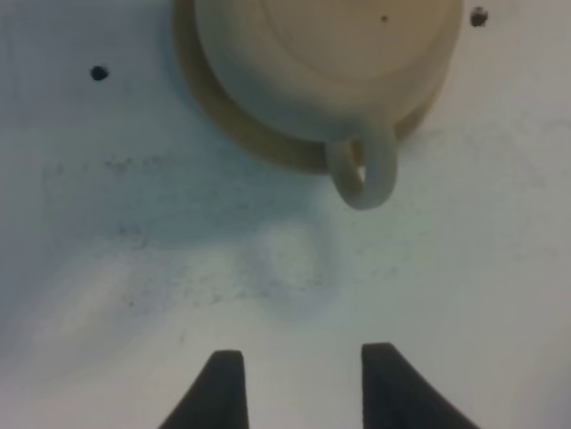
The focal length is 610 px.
- the wide flat saucer at 212,112 distance to camera (millimeters): 227
- distance from camera to the brown teapot at 328,42 (millimeters): 175
- more distant: pixel 540,336 or pixel 420,46: pixel 540,336
- pixel 340,47 or pixel 169,191 farther away: pixel 169,191
- pixel 239,219 distance from lens (millimeters): 239
- depth at pixel 61,382 (millimeters): 226
- camera-to-pixel 163,109 distance (millimeters): 233
